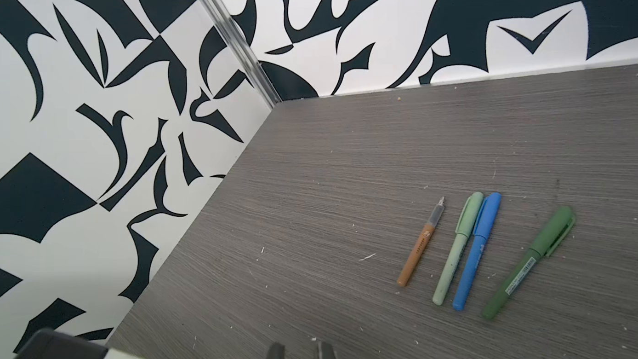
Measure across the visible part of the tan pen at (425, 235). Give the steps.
Actual span ≈ 12.0 cm
Edges: (400, 285), (444, 199)
Span in the image = sqrt((444 - 400)^2 + (285 - 199)^2) = 97 px
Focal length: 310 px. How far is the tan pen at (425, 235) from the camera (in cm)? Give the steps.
Depth = focal length * actual span / span in the image = 310 * 12.0 / 97 = 38.4 cm
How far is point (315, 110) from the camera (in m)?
0.722
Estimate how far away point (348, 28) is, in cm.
61.0
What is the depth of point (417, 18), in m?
0.527
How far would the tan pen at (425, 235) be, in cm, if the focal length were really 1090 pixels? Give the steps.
Depth = focal length * actual span / span in the image = 1090 * 12.0 / 97 = 134.8 cm
